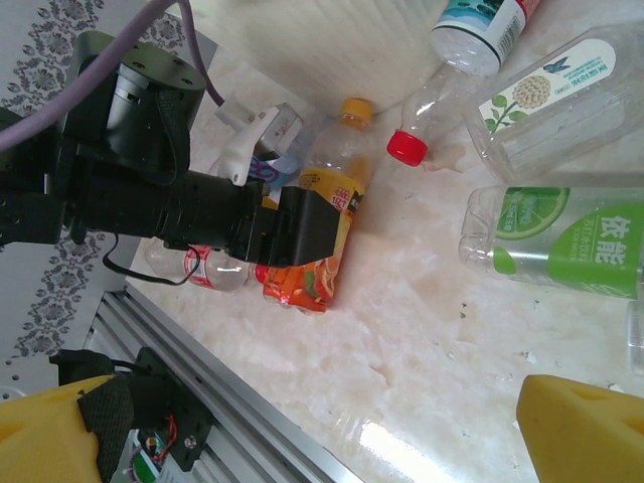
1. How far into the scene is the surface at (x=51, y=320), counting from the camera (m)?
0.685 metres
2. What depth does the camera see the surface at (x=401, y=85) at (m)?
0.374 metres
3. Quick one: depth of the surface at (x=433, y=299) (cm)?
31.9 centimetres
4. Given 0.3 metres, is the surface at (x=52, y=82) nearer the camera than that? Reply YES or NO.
NO
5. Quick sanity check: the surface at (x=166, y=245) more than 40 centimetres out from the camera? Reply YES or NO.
NO
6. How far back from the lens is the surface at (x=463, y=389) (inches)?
11.2 inches
